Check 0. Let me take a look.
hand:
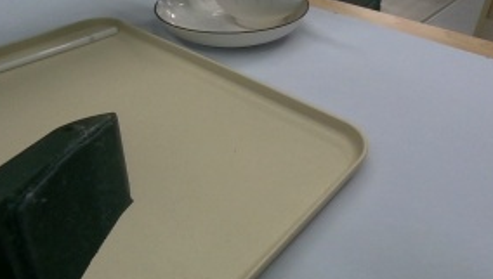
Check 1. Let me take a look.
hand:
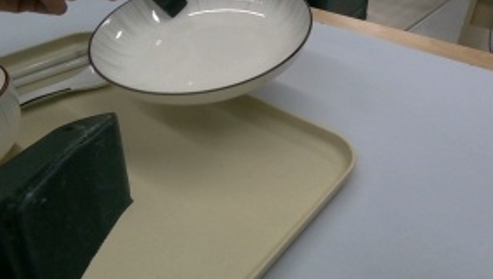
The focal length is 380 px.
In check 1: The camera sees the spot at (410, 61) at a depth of 413 mm.
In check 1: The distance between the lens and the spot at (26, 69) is 420 mm.
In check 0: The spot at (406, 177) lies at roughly 259 mm from the camera.
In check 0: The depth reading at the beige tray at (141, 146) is 300 mm.
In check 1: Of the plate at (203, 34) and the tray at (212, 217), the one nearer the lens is the tray.
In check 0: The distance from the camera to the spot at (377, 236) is 222 mm.
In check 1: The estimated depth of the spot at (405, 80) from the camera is 379 mm.
